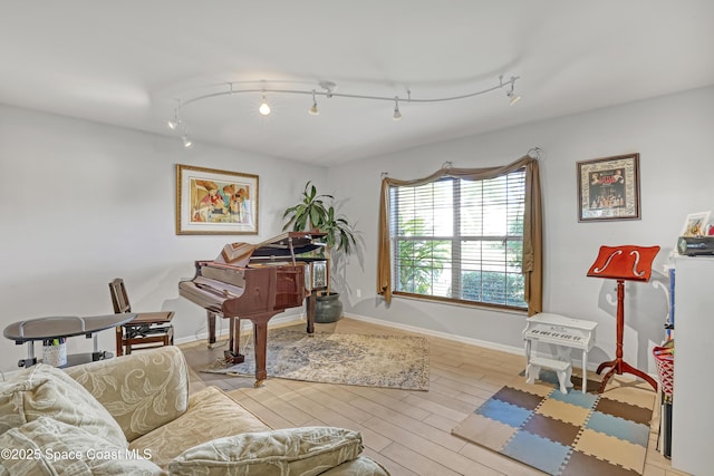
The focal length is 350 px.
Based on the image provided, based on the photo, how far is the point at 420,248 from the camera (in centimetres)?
477

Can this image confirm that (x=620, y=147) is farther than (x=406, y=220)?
No

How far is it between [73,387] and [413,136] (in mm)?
3855

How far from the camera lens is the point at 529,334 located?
10.3 ft

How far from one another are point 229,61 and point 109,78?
1026 millimetres

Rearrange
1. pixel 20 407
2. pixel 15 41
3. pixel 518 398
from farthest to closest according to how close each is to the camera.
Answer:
pixel 518 398 > pixel 15 41 > pixel 20 407

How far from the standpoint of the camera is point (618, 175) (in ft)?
10.6

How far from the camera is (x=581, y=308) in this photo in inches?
135

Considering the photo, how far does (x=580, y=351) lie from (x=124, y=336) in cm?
454

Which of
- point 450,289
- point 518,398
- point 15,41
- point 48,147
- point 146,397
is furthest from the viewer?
point 450,289

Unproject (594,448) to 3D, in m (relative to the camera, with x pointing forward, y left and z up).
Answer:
(2.15, -1.46, -1.30)

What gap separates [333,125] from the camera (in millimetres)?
3799

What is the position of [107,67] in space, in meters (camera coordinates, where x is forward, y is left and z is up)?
(2.50, 1.79, 1.22)

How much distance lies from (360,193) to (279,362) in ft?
9.20

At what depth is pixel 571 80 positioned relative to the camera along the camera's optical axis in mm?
2717

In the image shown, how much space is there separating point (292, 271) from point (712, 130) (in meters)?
3.68

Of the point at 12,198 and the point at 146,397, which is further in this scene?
the point at 12,198

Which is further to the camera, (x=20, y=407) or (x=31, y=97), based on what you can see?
(x=31, y=97)

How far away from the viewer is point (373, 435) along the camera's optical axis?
2322 millimetres

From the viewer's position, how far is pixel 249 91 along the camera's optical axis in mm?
2924

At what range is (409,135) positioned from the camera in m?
4.18

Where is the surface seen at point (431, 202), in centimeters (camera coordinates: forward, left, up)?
(464, -99, 48)

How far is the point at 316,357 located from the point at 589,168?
3.35 meters
